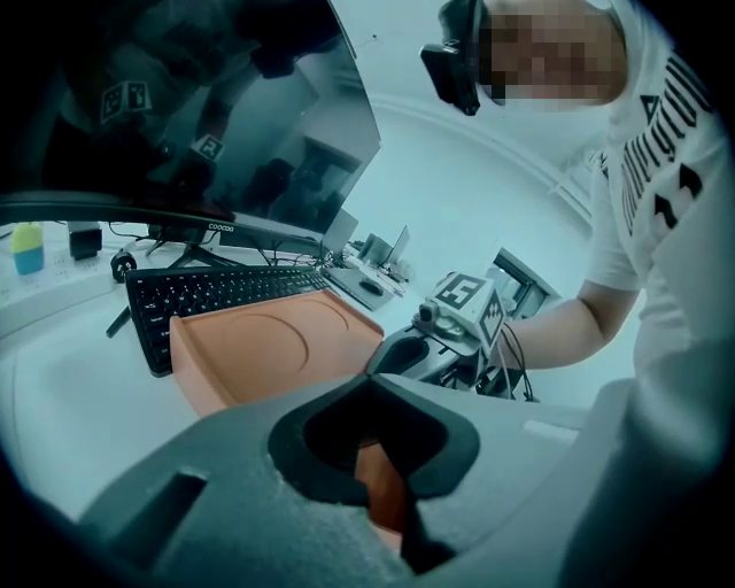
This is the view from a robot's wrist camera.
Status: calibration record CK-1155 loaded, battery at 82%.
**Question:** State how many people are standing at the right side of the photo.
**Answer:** One

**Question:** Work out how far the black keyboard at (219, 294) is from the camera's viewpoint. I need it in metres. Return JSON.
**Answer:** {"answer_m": 0.21}

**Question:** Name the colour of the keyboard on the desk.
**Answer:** Black

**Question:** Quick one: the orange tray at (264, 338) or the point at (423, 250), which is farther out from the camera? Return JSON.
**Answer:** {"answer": "point at (423, 250)"}

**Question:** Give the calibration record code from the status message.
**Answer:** CK-1155

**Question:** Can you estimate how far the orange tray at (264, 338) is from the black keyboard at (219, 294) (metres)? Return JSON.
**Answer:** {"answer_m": 0.13}

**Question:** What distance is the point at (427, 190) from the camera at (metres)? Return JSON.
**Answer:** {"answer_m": 2.07}

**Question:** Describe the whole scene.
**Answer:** A fisheye view from a gripper shows a white desk with a keyboard, an orange tray and a large dark monitor. On the right, a person in a white shirt with dark lettering reaches toward a device carrying black-and-white square markers. Other desk items and pale walls are visible in the background.

